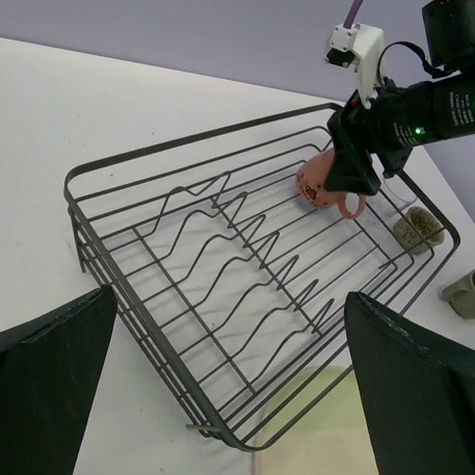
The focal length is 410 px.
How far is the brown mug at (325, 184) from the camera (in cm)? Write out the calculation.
True size ≈ 9.5 cm
Endpoints: (309, 160), (347, 218)
Size in pixels = sqrt((347 - 309)^2 + (218 - 160)^2) = 69 px
Depth = focal length * true size / size in pixels = 410 * 9.5 / 69 = 56.4 cm
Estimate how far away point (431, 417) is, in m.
0.080
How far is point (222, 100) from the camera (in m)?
0.638
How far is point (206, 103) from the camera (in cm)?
61.4
